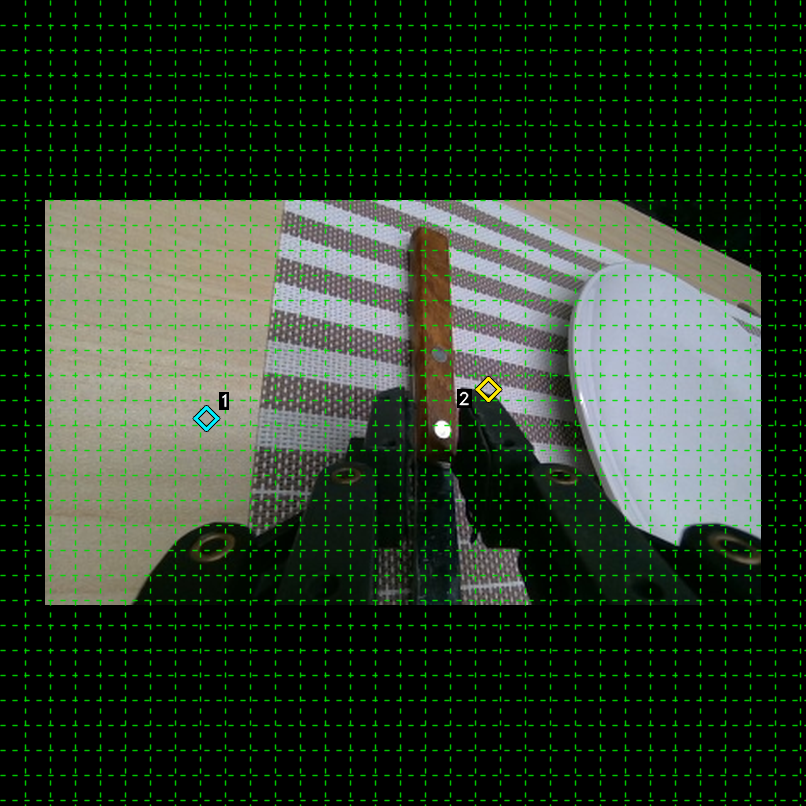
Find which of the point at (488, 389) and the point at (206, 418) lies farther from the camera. the point at (488, 389)
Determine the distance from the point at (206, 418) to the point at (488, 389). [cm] ~9.7 cm
